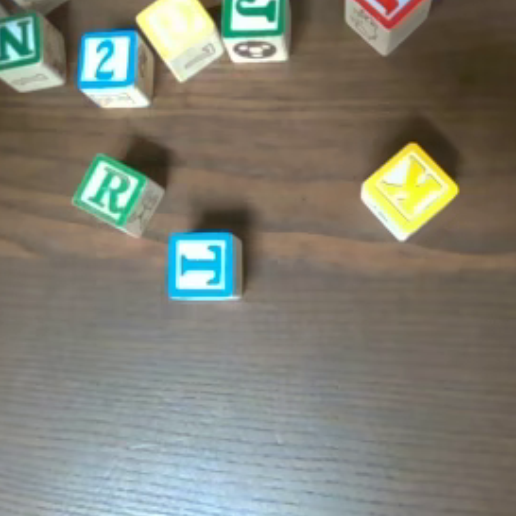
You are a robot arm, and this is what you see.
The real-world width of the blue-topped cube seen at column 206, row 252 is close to 0.034 meters.
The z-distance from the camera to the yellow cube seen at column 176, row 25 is 0.300 meters.
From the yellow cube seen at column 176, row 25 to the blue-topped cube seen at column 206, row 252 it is 0.113 meters.
